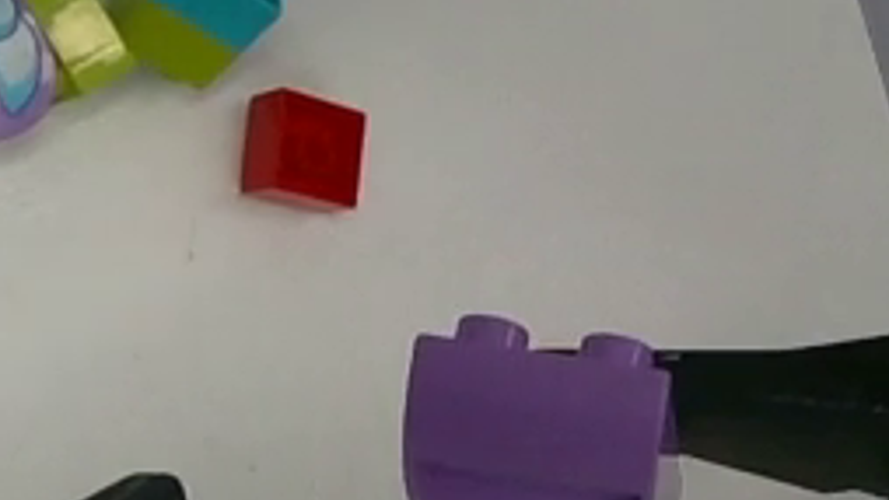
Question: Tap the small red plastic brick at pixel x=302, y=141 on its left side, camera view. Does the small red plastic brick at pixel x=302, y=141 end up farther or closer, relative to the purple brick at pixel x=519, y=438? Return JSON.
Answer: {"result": "closer"}

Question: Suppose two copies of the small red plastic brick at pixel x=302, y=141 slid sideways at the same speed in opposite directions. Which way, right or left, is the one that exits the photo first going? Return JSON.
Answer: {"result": "left"}

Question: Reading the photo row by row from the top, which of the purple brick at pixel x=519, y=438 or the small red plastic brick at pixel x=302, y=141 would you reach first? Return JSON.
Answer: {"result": "the small red plastic brick"}

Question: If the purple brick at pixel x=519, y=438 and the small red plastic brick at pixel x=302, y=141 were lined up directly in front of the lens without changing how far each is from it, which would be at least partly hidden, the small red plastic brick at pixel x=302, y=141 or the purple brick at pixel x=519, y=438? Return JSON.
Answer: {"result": "the small red plastic brick"}

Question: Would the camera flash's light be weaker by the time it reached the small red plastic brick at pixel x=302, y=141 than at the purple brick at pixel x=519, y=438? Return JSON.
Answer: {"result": "yes"}

